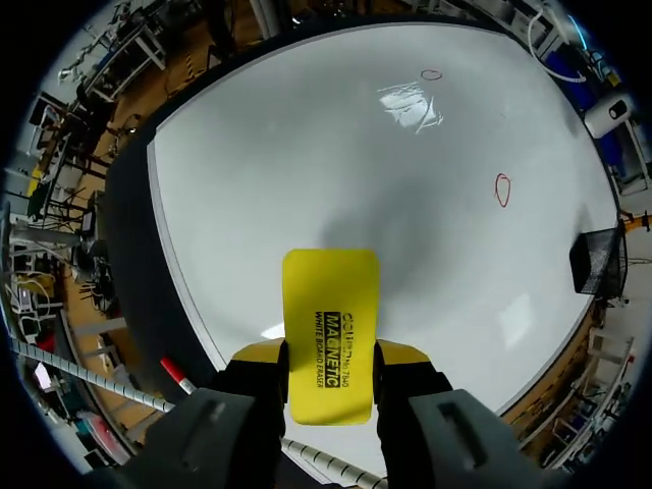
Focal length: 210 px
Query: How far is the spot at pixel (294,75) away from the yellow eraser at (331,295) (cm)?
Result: 25.3 centimetres.
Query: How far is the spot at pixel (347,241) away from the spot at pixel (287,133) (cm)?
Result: 12.2 centimetres.
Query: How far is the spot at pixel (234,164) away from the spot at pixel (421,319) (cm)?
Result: 22.8 centimetres.
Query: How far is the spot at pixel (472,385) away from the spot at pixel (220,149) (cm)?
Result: 37.2 centimetres.
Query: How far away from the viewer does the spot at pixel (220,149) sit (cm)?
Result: 19.2 centimetres.
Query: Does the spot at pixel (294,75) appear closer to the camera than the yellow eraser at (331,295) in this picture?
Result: No.
